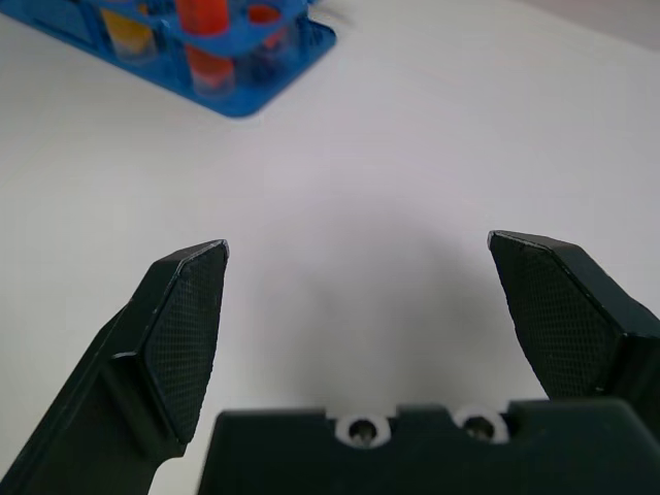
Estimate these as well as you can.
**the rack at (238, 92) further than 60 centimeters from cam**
no

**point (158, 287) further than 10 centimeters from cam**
no

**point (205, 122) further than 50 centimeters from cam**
no

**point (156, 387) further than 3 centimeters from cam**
yes

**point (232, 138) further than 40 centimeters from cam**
no

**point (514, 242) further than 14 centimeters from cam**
no

